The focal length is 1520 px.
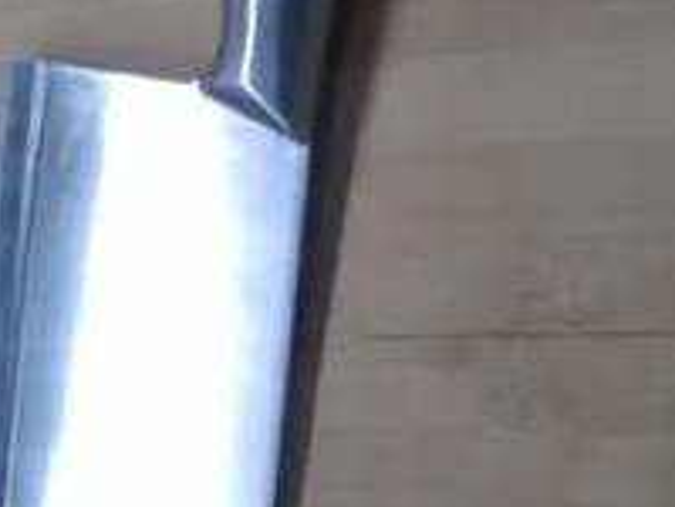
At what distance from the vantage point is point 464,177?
0.325m

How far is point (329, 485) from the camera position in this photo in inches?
13.41

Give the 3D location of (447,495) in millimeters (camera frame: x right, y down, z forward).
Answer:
(24, 52, 330)

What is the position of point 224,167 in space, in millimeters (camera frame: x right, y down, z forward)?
(-25, -19, 341)

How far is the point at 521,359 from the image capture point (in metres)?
0.322

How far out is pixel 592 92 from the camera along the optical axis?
314 millimetres

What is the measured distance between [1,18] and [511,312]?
0.144m

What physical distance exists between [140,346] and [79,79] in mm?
63

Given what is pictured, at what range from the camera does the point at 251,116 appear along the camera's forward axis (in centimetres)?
33.4

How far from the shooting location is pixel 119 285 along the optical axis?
1.162ft

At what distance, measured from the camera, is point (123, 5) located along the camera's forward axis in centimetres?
35.6

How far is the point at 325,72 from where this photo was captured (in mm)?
337

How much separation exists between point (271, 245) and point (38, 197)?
6.1 cm

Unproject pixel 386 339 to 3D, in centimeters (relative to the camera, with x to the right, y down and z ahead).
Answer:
(1.1, 1.9, 33.4)

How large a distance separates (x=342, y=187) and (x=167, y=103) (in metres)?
0.046

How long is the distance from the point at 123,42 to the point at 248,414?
9.1 centimetres

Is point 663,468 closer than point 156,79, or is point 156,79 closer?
point 663,468

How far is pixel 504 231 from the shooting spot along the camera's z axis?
323 millimetres

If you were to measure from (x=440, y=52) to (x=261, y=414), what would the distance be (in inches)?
3.53
